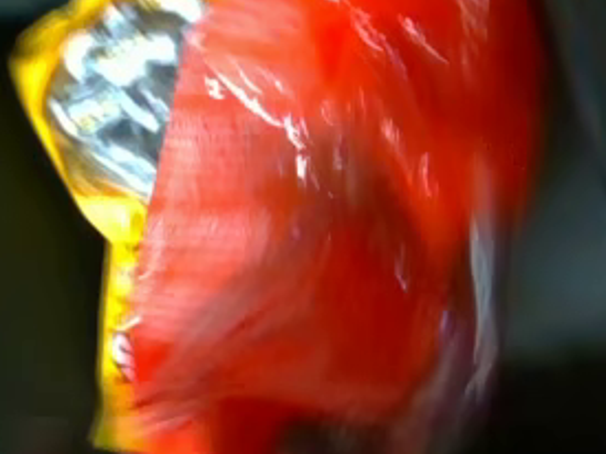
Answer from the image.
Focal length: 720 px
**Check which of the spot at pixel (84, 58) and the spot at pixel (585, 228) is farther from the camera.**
spot at pixel (84, 58)

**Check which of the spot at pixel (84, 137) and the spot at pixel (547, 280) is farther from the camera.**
spot at pixel (84, 137)

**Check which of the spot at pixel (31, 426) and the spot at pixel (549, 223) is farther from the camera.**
spot at pixel (31, 426)

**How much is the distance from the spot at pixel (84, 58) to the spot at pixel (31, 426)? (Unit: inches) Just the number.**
5

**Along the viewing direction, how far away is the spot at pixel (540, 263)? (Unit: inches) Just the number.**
7

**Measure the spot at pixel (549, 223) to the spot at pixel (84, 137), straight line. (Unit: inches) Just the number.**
5

